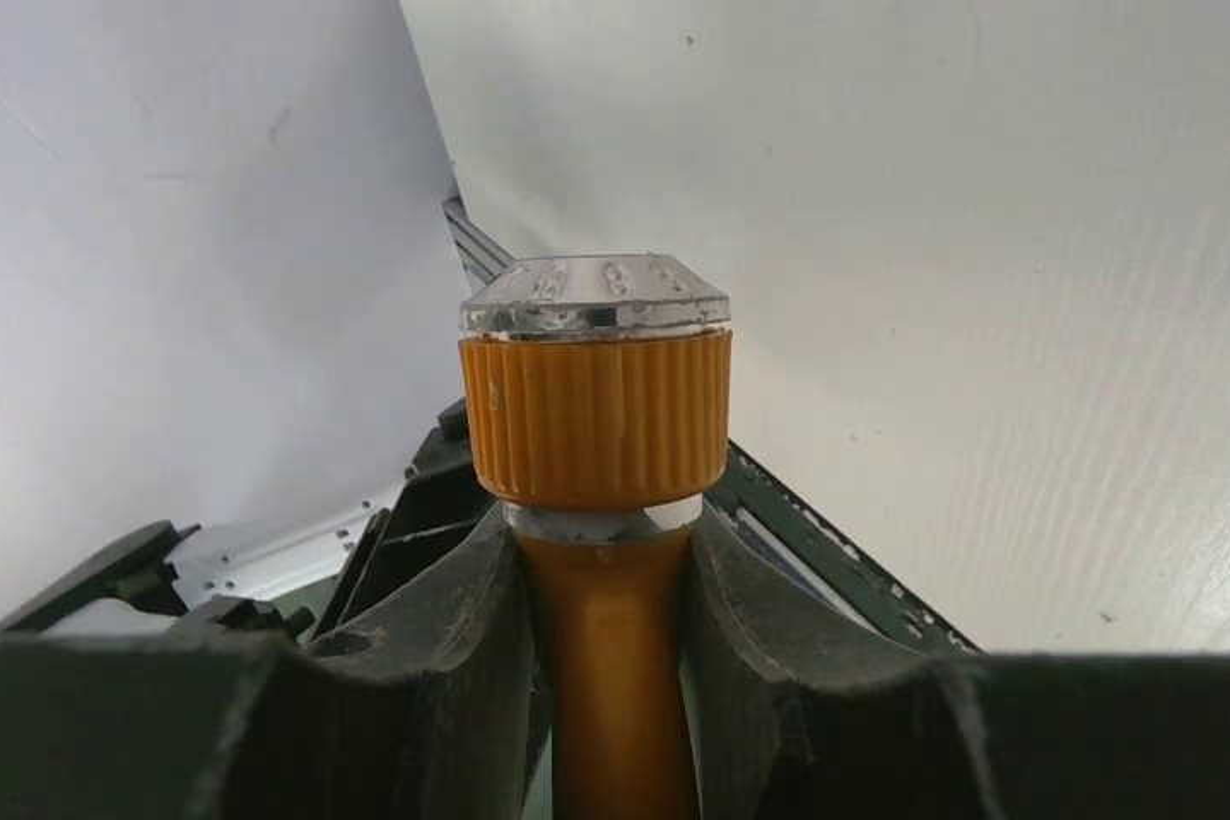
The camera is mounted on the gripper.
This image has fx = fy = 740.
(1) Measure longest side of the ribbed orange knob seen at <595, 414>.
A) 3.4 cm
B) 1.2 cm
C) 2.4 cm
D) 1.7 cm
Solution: A
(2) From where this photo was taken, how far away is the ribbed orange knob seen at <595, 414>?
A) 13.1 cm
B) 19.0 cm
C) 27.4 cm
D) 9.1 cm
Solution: D
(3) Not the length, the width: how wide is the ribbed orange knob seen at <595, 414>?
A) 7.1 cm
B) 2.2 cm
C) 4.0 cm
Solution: B
